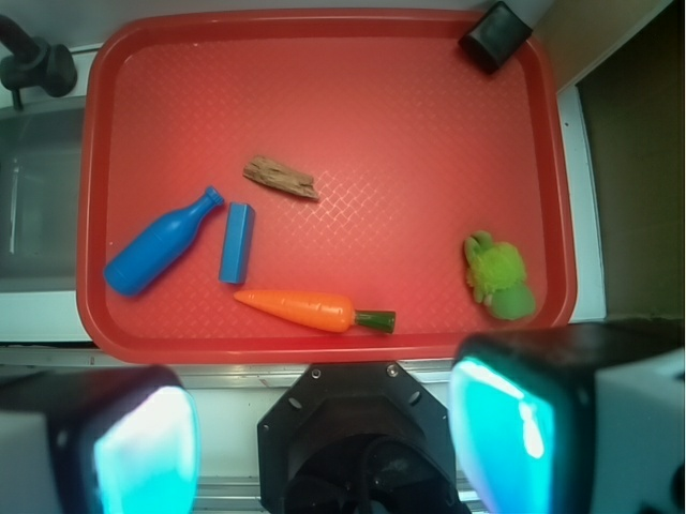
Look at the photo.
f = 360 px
Point to a blue block, then give the depth in metres. Not visible? Then just say "skip". (236, 242), 0.274 m
The carrot is how far from the camera? Measure in metres. Tell me briefly. Not visible? Then just say "skip". The z-distance from the camera to the carrot is 0.276 m.
Does the photo show a red tray? Yes or no? Yes
